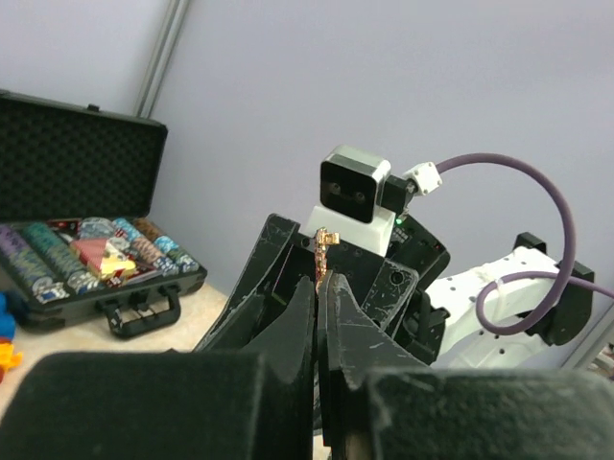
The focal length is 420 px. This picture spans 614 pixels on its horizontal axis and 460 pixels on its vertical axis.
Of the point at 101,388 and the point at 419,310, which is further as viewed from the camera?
the point at 419,310

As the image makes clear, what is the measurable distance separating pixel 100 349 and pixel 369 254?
52.7 centimetres

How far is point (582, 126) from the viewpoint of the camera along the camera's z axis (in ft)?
2.26

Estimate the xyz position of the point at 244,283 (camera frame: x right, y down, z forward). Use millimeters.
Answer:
(-38, 33, 258)

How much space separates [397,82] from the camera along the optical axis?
30.17 inches

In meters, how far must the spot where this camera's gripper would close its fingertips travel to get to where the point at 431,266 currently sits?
0.22

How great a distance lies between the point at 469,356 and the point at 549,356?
1.098 ft

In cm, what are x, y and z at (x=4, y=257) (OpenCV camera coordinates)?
(-44.7, 4.0, 62.6)

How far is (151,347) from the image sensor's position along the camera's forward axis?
0.67 meters

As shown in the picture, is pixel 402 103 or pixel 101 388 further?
pixel 402 103

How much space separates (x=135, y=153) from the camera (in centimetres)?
83.8

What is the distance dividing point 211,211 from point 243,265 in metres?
0.14

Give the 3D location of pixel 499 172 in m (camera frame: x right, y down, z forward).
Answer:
(0.352, -0.106, 0.742)

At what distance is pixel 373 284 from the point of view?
24.5 cm

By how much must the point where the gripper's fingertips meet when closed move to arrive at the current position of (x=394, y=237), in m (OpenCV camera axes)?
(0.064, -0.014, 0.181)

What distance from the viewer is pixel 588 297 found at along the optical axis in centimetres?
46.5

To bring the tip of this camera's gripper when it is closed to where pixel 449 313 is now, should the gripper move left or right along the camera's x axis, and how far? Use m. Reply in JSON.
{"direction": "right", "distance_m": 0.130}

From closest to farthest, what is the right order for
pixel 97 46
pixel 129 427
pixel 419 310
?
pixel 129 427, pixel 419 310, pixel 97 46

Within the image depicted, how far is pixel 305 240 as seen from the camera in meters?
0.28

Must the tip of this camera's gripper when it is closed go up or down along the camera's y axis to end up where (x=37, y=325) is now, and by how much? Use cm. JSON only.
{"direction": "down", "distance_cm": 11.3}

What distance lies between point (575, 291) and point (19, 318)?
0.72m

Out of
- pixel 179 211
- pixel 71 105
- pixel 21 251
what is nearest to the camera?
pixel 21 251

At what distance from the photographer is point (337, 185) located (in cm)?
27.1

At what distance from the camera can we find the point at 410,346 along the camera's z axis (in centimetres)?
35.5

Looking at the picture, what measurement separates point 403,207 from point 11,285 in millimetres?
593

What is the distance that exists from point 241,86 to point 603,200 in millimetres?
720

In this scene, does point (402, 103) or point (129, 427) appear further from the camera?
point (402, 103)
